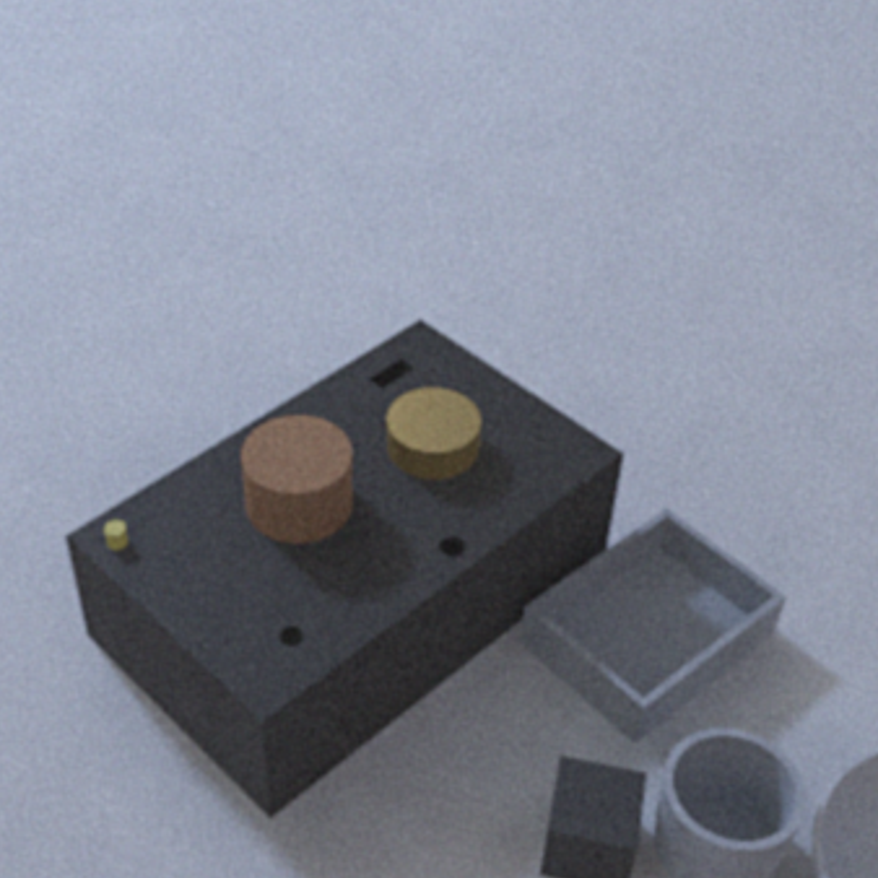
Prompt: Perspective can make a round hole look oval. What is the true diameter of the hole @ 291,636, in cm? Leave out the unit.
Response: 0.9

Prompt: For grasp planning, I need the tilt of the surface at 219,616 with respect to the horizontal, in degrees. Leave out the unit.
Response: 0

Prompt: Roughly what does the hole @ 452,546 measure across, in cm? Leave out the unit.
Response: 1.0

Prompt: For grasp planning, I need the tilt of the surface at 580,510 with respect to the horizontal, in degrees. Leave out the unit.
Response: 90

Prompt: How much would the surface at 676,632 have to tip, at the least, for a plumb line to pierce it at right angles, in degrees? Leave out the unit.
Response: 0

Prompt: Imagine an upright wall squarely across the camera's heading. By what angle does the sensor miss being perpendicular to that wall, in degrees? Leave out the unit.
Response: 46

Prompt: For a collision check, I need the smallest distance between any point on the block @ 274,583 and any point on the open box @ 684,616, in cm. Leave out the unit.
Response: 0.8

